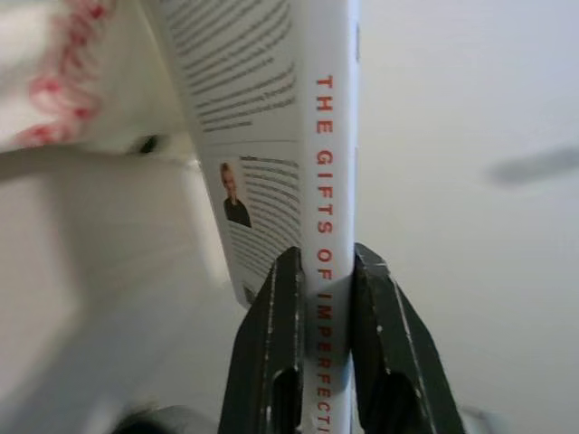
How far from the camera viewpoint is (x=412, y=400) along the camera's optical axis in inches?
2.47

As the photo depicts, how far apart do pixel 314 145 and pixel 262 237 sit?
3.03 inches

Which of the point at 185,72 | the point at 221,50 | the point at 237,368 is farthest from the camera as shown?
the point at 185,72

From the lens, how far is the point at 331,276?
8.5cm

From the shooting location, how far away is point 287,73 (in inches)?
3.78

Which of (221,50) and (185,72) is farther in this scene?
(185,72)

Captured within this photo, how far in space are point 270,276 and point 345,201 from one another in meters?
0.024

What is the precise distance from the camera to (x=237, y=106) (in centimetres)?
12.8

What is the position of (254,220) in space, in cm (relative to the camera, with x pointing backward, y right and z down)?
(-15.1, -1.5, 0.4)

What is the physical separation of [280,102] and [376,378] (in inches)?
2.92

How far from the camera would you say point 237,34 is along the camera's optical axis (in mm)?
111

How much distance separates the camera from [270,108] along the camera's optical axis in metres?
0.110

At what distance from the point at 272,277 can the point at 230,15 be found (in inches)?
3.14

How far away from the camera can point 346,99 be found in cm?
7.5

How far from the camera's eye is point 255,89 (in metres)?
0.114

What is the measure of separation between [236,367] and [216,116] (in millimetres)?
103

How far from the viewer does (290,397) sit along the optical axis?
6.6 cm

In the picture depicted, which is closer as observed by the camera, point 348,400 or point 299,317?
point 299,317

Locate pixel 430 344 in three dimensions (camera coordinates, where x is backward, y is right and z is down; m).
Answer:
(-0.070, 0.027, 0.026)

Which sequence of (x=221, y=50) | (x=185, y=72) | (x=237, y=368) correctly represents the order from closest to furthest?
(x=237, y=368), (x=221, y=50), (x=185, y=72)

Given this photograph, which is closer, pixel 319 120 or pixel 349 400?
pixel 319 120

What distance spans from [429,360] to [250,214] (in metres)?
0.099

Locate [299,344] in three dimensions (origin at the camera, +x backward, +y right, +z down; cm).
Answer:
(-7.0, 0.1, 2.6)
